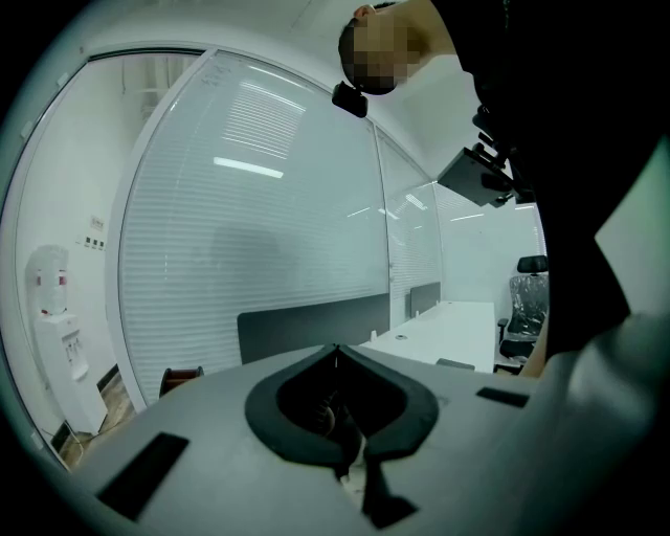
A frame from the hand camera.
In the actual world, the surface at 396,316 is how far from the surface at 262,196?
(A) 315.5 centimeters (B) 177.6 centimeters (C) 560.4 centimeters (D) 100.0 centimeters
D

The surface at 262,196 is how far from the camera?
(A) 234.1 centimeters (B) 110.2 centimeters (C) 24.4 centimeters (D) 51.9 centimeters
D

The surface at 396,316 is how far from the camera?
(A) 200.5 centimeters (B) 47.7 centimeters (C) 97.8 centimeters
C

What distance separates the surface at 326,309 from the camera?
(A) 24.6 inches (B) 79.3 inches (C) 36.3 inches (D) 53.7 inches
A

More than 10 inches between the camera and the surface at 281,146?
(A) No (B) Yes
B

